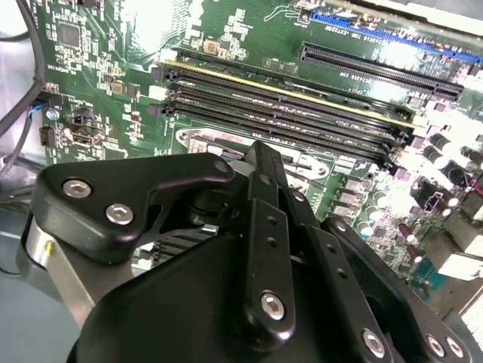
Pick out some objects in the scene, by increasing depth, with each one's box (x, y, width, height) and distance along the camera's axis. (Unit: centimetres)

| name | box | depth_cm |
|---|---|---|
| green computer motherboard | [31, 0, 452, 298] | 16.9 |
| black cable | [0, 0, 46, 138] | 17.0 |
| black cable | [0, 31, 29, 11] | 17.9 |
| black cable | [3, 154, 42, 20] | 23.6 |
| black cable | [0, 194, 32, 11] | 24.6 |
| black cable | [0, 202, 29, 13] | 26.1 |

